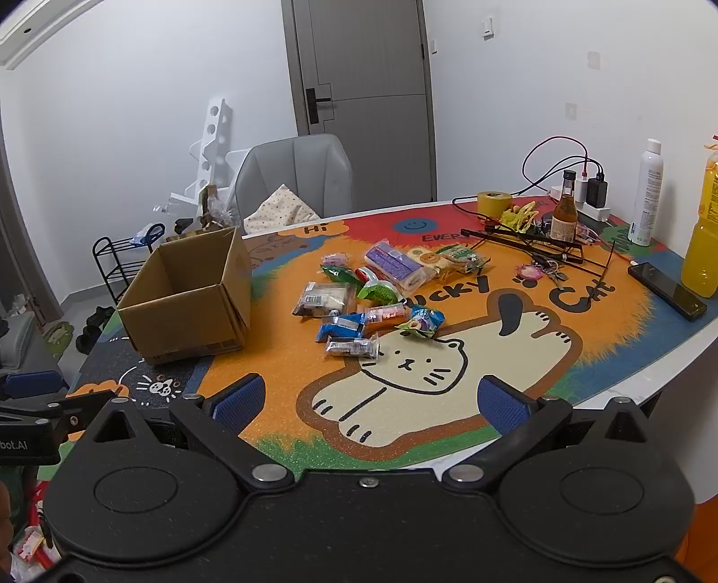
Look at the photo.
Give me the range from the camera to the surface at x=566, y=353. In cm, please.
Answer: I'd estimate 34.8cm.
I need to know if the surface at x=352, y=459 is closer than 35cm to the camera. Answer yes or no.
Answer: yes
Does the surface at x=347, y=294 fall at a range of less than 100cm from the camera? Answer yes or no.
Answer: yes
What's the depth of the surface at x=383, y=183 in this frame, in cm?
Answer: 220.7cm, roughly.
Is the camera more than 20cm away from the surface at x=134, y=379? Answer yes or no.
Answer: yes
